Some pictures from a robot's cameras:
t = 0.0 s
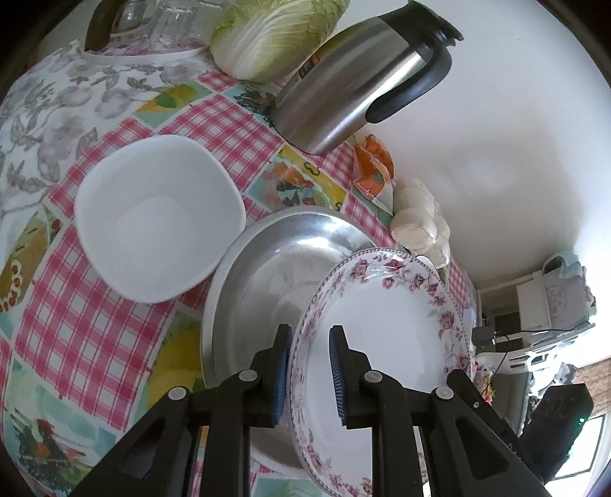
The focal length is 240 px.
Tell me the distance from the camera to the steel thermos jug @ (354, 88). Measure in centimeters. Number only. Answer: 21.3
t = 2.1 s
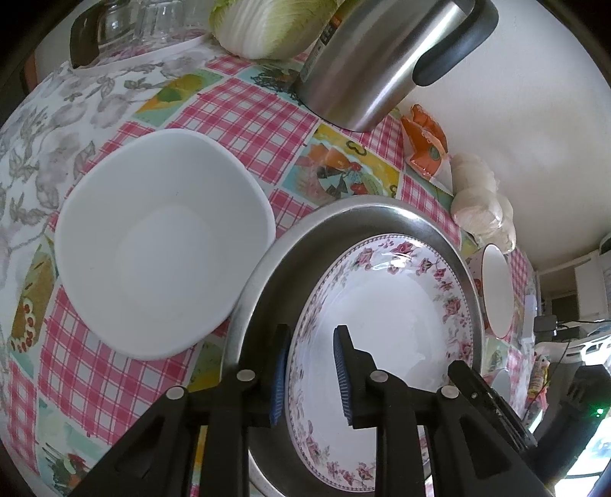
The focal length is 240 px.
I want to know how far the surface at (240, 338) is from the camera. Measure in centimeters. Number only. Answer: 9.1
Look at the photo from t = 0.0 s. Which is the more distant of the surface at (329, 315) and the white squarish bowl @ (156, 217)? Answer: white squarish bowl @ (156, 217)
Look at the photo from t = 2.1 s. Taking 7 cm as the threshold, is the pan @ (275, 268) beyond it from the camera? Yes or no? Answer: Yes.
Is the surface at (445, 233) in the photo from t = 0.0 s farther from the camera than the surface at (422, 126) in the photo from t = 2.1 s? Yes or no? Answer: Yes.
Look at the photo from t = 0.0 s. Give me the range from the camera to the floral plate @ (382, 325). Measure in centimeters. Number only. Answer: 16.7
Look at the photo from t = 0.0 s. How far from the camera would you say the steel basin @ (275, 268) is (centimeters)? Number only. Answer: 19.2
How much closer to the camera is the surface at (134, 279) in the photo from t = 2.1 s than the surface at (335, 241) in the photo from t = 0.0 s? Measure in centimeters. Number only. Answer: 9.9
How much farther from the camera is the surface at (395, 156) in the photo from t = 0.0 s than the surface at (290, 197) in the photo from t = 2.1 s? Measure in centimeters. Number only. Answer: 27.0
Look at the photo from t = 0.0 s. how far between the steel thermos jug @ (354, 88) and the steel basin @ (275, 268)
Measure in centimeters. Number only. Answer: 22.8
